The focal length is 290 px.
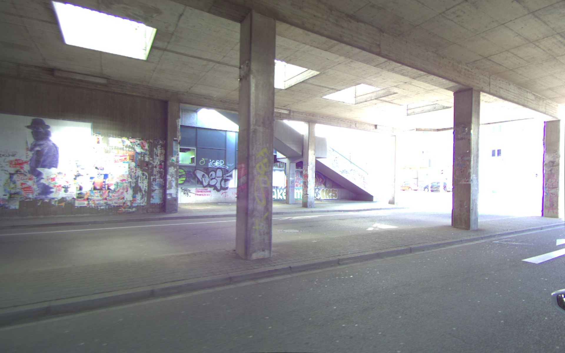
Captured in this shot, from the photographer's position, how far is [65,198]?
1026cm

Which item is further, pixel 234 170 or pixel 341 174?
pixel 341 174

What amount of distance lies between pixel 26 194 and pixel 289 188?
11703 millimetres

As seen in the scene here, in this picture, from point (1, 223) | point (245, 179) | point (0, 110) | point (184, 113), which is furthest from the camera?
point (184, 113)

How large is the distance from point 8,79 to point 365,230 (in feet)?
39.9

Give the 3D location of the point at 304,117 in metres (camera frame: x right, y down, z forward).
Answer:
(1.06, -3.15, 15.44)

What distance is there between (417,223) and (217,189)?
10.8m

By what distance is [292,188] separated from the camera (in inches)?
764

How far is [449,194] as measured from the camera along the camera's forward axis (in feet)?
30.1

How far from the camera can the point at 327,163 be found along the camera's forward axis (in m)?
18.5

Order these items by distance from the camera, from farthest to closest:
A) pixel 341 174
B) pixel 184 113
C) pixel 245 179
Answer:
pixel 341 174 → pixel 184 113 → pixel 245 179

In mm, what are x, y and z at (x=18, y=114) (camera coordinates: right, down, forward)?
(-8820, -2054, 9598)

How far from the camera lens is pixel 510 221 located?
9.95 m

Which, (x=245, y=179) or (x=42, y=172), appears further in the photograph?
(x=42, y=172)

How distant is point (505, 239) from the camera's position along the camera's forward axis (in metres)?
7.32

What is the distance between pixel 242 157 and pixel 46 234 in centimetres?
600

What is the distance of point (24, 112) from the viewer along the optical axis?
9.66 metres

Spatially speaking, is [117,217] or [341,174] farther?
[341,174]

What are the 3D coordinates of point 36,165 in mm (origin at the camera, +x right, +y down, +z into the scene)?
(-8438, -419, 9854)

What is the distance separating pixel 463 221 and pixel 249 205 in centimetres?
700

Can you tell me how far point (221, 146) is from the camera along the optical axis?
663 inches

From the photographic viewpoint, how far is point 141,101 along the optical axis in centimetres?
1153

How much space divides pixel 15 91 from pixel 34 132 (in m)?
1.34
